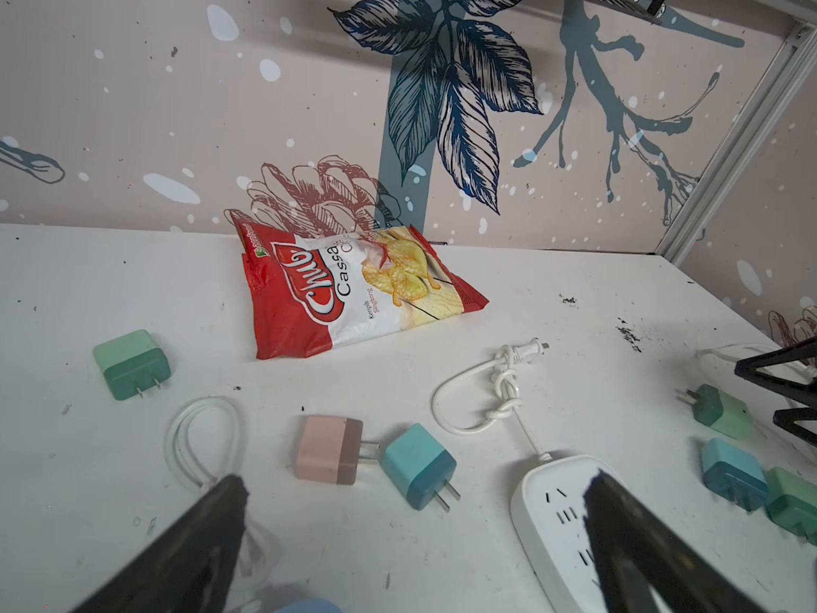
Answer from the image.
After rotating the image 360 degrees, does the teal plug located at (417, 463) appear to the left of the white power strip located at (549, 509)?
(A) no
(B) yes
(B)
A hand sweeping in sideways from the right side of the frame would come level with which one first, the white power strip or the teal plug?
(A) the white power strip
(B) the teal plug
(A)
